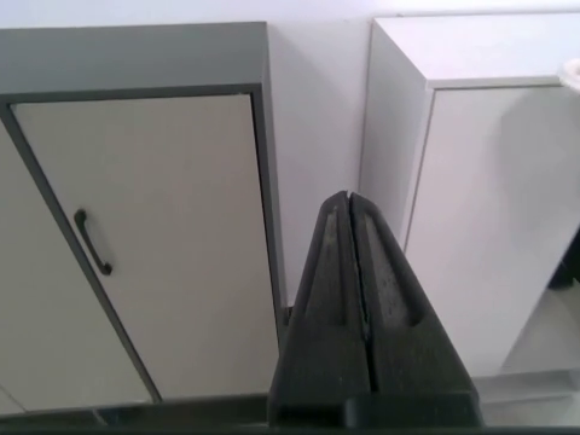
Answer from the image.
What's the spatial distance between the dark cabinet seen at (x=100, y=61) and the point at (x=179, y=195)?
16.7 cm.
distance camera the dark cabinet seen at (x=100, y=61)
44.5 cm.
I'd like the distance from the camera to the point at (x=146, y=148).
41.0 cm.
Distance of the point at (x=412, y=158) relative to the point at (x=291, y=213)?
41.6 cm.
distance from the point at (x=146, y=148) to the point at (x=12, y=365)?
50.9 cm.
Give me the range from the camera to the point at (x=179, y=195).
44.7 cm.
